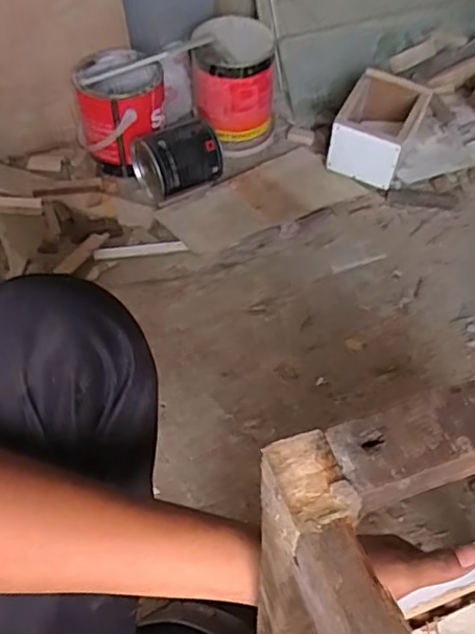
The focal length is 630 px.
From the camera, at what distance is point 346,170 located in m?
1.176

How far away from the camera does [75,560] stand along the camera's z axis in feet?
1.031

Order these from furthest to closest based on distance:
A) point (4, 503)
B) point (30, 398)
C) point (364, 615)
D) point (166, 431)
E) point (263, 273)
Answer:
1. point (263, 273)
2. point (166, 431)
3. point (30, 398)
4. point (4, 503)
5. point (364, 615)

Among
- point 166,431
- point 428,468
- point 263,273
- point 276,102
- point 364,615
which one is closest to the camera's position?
point 364,615

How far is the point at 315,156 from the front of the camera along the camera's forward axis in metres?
1.234

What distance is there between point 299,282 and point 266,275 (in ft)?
0.178

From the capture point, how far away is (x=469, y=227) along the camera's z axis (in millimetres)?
1126

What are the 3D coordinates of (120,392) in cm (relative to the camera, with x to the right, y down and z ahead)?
(-7.1, 4.7, 38.5)

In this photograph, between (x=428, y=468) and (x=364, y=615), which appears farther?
(x=428, y=468)

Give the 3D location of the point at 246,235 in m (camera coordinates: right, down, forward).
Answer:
(0.016, -0.134, 1.082)

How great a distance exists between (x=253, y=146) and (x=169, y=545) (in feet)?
3.358

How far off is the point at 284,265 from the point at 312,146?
1.031ft

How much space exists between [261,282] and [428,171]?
449 millimetres

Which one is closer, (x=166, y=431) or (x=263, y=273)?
(x=166, y=431)

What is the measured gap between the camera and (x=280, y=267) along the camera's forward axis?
41.32 inches

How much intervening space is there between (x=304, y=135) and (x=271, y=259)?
1.081ft

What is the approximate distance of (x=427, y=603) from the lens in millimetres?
379

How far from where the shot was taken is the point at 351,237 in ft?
3.580

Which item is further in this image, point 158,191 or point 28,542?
point 158,191

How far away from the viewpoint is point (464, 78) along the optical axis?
1378 millimetres

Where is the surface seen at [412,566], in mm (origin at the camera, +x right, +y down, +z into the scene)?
(106, 150, 366)

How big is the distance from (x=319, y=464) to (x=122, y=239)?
0.903 meters

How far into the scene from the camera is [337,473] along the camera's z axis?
204 mm
